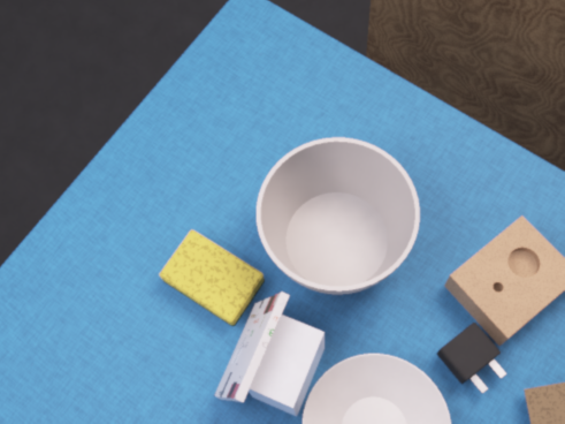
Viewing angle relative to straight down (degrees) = 20°
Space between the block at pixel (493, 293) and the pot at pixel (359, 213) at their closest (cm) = 4.8 cm
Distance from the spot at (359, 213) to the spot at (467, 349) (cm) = 16.8 cm
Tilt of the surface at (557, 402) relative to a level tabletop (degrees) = 39°
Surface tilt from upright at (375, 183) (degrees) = 15°
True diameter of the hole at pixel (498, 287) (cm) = 1.0 cm
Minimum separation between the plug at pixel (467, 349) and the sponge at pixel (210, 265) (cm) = 17.7 cm
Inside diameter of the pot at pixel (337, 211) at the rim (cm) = 13.8 cm
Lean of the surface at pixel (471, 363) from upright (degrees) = 90°
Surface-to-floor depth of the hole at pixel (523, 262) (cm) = 1.0 cm
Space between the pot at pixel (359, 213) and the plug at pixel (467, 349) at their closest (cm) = 8.1 cm
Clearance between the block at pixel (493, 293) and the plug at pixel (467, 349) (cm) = 0.8 cm
